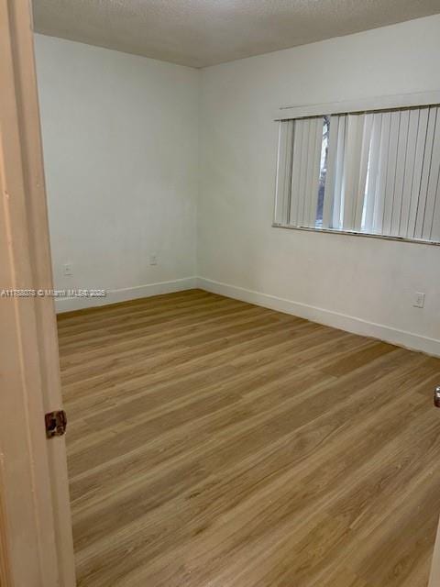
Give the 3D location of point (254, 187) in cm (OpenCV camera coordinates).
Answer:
(36, -112, 466)

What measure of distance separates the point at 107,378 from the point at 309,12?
118 inches

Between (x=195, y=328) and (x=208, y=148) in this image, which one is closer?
(x=195, y=328)

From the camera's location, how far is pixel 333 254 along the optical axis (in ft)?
13.4

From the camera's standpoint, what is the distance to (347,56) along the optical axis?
3.70 meters

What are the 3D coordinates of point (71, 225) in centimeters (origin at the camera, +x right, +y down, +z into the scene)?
(-146, -67, 435)

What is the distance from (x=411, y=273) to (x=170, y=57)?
3.19 meters

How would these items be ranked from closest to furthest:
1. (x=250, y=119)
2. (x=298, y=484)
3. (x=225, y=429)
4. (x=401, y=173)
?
(x=298, y=484) < (x=225, y=429) < (x=401, y=173) < (x=250, y=119)

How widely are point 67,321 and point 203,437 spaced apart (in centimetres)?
234

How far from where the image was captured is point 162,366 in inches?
128

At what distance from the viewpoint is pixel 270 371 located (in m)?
3.21

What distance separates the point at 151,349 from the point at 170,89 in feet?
9.69

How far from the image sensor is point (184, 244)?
534 cm

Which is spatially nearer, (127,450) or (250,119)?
(127,450)

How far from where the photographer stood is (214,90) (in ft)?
16.0

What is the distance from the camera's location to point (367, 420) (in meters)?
2.58

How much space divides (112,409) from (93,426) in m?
0.19

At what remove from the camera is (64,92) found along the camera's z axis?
405 centimetres

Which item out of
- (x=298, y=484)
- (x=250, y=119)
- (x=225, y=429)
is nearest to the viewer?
(x=298, y=484)

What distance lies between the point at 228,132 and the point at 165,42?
3.68ft

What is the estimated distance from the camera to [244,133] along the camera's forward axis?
4.66 metres

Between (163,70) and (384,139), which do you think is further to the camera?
(163,70)

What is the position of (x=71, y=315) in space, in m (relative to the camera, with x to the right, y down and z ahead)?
(-1.46, 0.22, 4.38)
